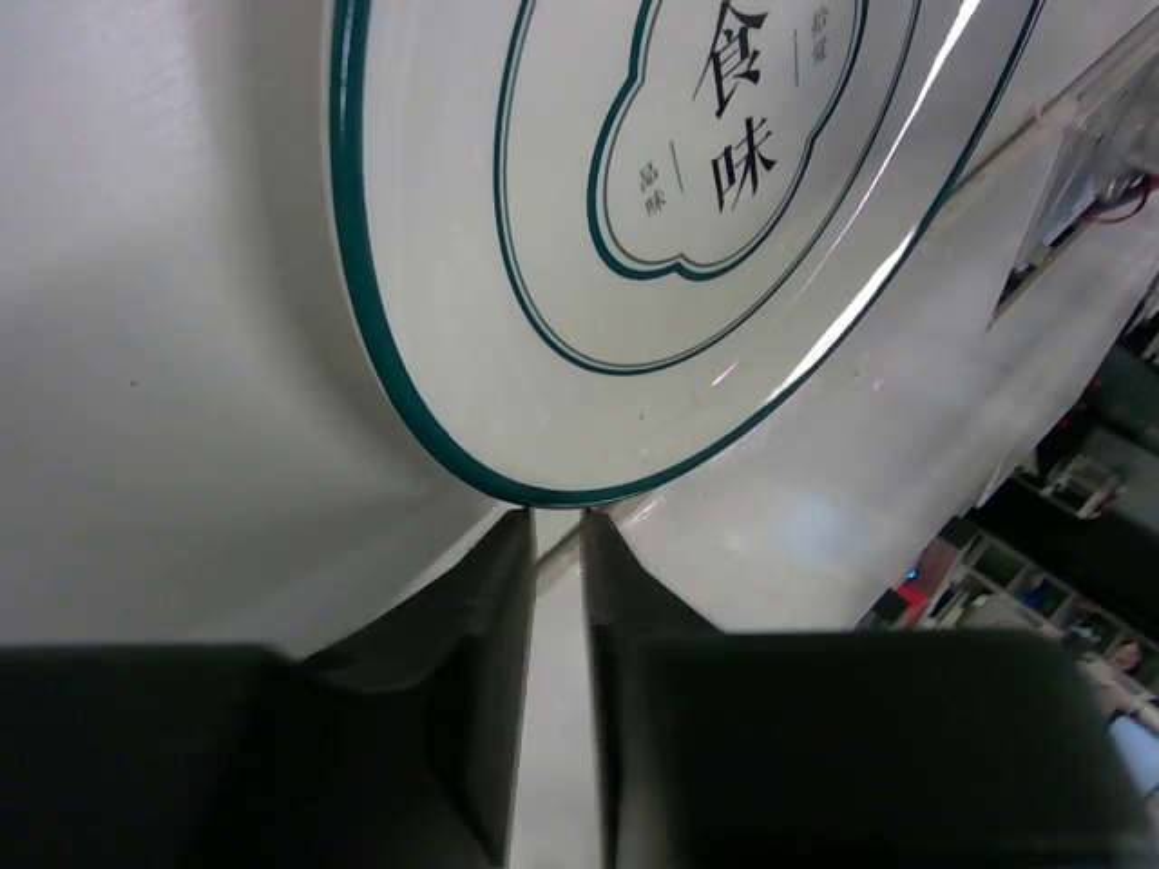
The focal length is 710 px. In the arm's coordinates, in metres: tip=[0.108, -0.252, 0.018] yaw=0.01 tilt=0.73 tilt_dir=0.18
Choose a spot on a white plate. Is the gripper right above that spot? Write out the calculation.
White plate: at (622, 216)
Going straight down, the gripper lands at: (522, 495)
Error right in the picture ≈ 0.029 m
Error up in the picture ≈ 0.055 m
Picture right, in the arm's axes = (cos(yaw), sin(yaw)) = (cos(0.01), sin(0.01)) = (1.000, 0.010)
Picture up, in the arm's axes = (-sin(yaw), cos(yaw)) = (-0.010, 1.000)
Move = error right · picture right + error up · picture up = 0.029 · (1.000, 0.010) + 0.055 · (-0.010, 1.000) = (0.028, 0.055) m
Target = tip + move = (0.108, -0.252) + (0.028, 0.055) = (0.136, -0.197) m
Distance to move = √(0.028² + 0.055²) = 0.062 m
Lined up (within 0.02 m)? 0.062 ≥ 0.02, so no
